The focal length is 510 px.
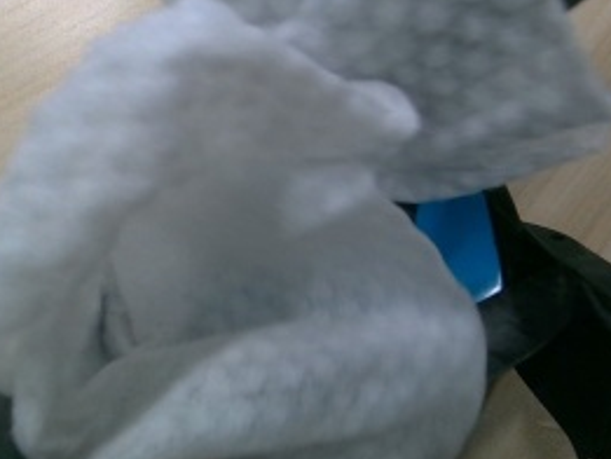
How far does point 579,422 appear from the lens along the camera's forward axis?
2.97 inches

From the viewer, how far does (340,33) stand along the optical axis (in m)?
0.055

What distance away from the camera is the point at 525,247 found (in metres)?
0.083

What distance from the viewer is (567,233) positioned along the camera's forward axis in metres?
0.121

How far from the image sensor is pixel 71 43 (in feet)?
0.470

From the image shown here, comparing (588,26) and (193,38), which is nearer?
(193,38)

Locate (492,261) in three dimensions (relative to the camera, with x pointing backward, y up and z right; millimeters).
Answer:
(-77, -5, 27)

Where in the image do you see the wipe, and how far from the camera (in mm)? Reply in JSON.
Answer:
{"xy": [249, 249], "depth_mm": 58}

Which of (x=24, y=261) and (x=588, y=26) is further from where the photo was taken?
(x=588, y=26)

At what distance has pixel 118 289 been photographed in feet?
0.197

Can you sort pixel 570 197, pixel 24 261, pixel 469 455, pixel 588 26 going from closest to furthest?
pixel 24 261 → pixel 469 455 → pixel 570 197 → pixel 588 26

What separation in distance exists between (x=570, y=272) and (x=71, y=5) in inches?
6.05

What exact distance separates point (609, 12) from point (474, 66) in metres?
0.140

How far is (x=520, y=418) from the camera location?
3.93 inches

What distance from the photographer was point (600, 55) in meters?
0.152

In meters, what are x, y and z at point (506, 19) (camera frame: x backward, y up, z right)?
(-0.051, 0.021, 0.020)
